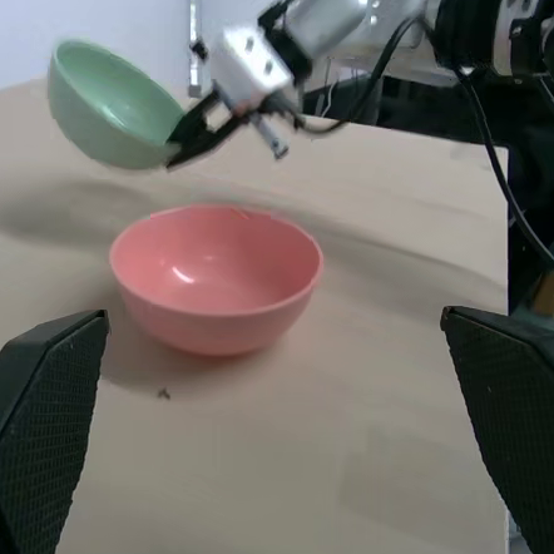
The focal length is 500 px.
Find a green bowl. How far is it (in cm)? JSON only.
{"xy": [123, 134], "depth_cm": 36.0}
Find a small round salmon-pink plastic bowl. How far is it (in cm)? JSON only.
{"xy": [218, 278], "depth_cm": 36.2}
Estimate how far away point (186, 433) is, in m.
0.258
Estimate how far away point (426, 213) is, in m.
0.510
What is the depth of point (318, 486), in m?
0.237
